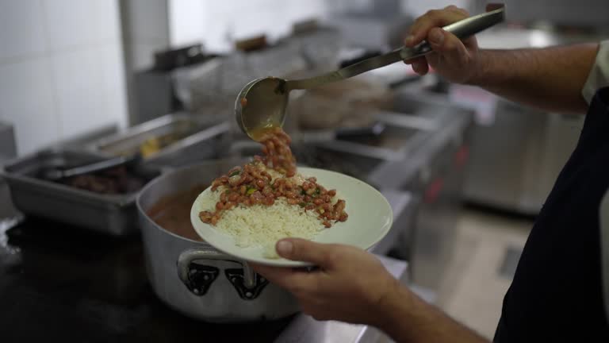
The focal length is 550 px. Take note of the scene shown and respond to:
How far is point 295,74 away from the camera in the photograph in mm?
1856

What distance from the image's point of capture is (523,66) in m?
1.24

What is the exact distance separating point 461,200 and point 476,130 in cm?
45

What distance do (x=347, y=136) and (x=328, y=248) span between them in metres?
1.28

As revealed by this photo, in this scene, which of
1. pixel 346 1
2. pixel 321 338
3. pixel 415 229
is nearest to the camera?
pixel 321 338

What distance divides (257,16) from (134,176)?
5.54 feet

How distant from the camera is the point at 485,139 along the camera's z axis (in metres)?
3.27

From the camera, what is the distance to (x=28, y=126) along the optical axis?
5.73 ft

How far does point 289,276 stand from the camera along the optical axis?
74 cm

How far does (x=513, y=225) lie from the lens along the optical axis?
11.0ft

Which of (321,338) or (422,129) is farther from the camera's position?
(422,129)

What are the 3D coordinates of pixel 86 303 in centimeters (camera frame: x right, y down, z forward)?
(-41, 25, 102)

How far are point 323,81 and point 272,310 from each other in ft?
1.33

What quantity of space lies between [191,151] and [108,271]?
0.46m

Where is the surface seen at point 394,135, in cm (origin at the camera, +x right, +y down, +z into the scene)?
(34, -14, 209)

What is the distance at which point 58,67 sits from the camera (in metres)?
1.82

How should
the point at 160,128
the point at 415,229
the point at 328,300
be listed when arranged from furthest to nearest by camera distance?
the point at 415,229, the point at 160,128, the point at 328,300

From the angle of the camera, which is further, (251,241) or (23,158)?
(23,158)

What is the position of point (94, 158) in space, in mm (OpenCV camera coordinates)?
(-522, -33, 1366)

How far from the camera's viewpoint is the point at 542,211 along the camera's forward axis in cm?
84

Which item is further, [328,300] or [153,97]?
[153,97]

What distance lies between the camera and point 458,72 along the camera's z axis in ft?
3.91

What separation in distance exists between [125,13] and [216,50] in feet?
1.68
